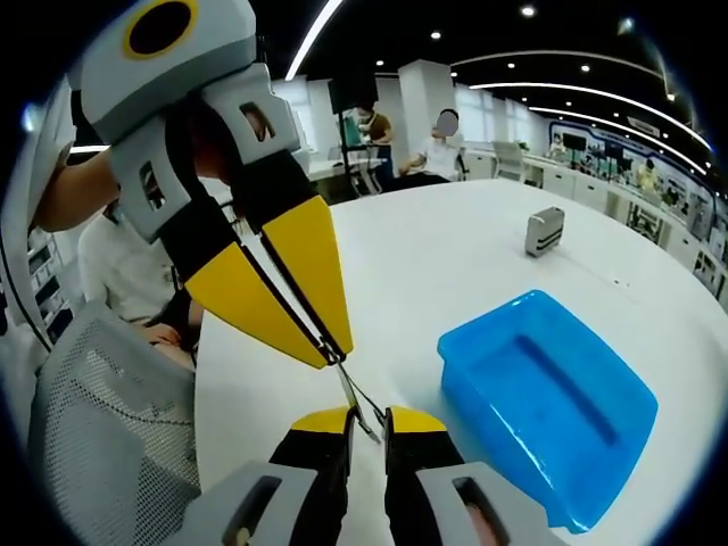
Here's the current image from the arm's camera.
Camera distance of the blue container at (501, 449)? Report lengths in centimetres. 11 centimeters
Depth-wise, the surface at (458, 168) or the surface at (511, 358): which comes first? The surface at (511, 358)
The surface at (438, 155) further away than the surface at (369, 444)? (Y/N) Y
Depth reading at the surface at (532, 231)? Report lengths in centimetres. 32 centimeters
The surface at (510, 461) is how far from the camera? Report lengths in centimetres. 10 centimeters
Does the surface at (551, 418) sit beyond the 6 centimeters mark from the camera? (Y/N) Y
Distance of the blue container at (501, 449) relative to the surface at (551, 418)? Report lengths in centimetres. 7 centimeters
